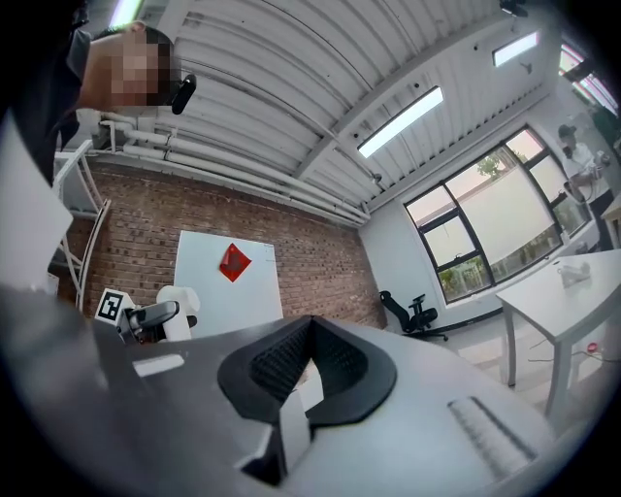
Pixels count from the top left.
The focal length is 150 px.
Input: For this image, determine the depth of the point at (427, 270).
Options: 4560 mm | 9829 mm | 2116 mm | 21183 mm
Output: 2116 mm
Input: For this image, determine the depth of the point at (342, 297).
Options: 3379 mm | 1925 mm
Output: 1925 mm
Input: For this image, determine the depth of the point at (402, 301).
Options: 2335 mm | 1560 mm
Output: 2335 mm
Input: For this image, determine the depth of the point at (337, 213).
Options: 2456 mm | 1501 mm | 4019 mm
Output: 2456 mm
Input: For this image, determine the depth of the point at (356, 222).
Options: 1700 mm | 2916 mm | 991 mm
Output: 2916 mm
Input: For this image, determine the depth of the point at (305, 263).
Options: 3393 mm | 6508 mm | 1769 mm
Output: 1769 mm
